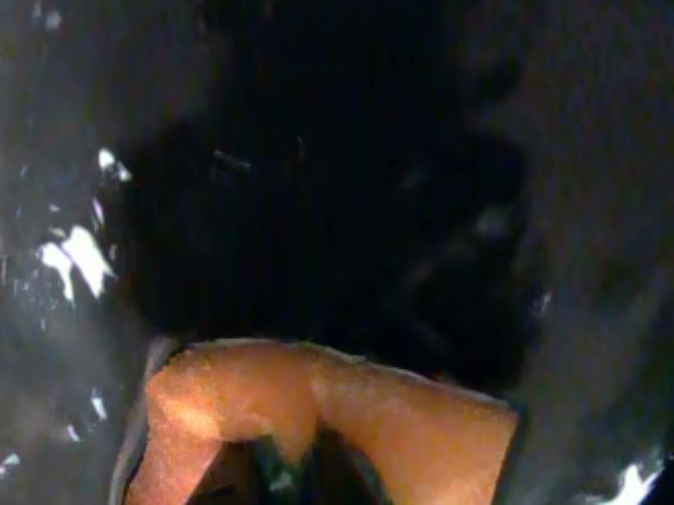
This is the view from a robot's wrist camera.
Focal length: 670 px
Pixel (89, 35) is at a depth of 8.3 cm.
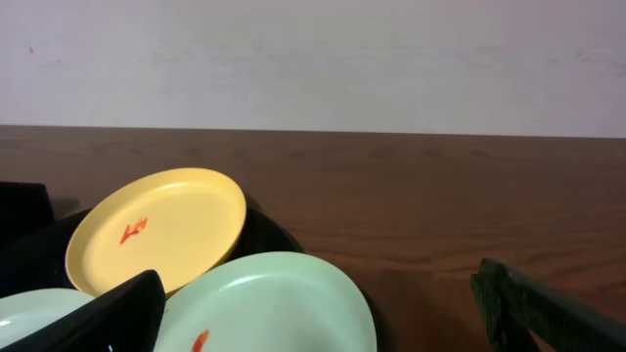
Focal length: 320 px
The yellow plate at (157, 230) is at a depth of 35.9 cm.
